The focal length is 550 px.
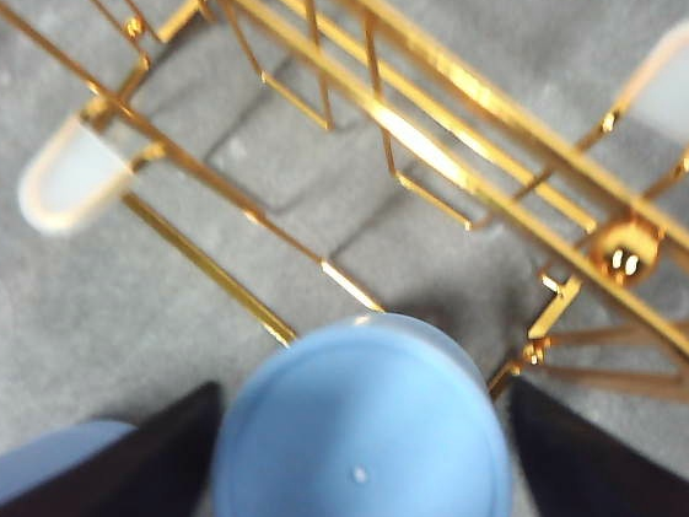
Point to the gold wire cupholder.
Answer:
(453, 156)

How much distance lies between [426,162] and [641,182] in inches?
3.76

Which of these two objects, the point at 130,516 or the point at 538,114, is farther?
the point at 538,114

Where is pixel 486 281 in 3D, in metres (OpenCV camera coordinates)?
(0.064, 0.011, 0.247)

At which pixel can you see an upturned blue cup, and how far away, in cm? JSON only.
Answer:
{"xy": [361, 452], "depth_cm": 10.2}

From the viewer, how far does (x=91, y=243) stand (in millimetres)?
274

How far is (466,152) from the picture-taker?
25.5cm

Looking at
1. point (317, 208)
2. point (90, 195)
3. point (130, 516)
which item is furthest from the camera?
point (317, 208)

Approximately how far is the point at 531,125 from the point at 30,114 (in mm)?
252

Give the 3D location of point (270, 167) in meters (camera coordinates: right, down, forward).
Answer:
(-0.035, -0.044, 0.268)

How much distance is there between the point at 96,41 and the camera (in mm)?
288

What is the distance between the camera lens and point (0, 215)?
28.2 cm

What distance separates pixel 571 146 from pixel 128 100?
0.21m

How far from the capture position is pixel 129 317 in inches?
10.50

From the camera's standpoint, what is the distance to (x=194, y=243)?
0.27m

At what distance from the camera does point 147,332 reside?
264 millimetres

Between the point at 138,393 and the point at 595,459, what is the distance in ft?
0.73

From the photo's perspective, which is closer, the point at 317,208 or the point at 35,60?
the point at 317,208

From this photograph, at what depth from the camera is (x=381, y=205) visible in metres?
0.26
